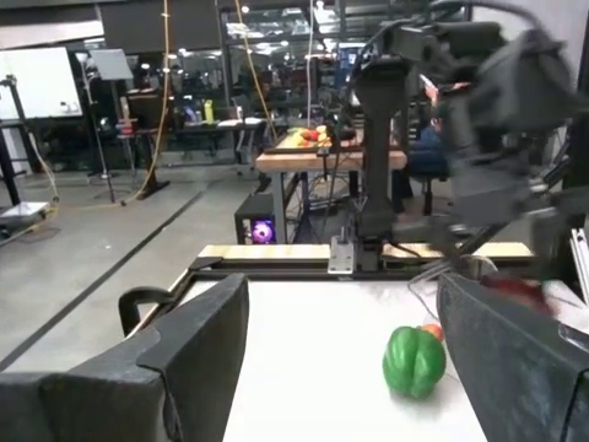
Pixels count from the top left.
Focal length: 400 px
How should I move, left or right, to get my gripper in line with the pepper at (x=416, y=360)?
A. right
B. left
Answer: A
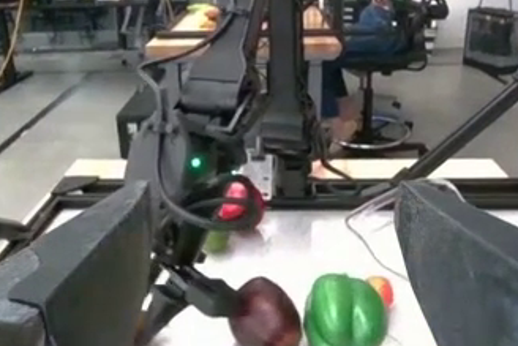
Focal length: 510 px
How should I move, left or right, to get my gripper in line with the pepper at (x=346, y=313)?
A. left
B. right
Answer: B
